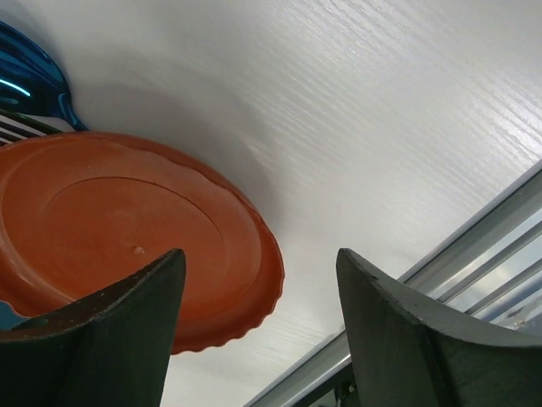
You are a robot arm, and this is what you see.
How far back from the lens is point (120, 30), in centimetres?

14.9 cm.

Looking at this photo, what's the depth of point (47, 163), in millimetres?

175 mm.

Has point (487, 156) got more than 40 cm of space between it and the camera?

No.

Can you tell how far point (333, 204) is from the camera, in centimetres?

20.6 cm.

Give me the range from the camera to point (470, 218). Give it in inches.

8.6 in.

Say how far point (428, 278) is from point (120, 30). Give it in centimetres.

23.4 cm.

